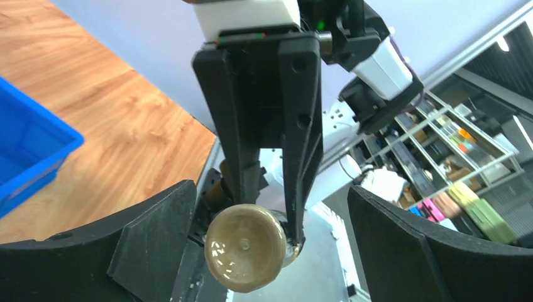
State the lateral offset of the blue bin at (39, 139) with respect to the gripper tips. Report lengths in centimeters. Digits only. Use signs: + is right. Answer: -28.8
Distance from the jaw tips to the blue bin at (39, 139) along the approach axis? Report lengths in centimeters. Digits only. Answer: 13.9
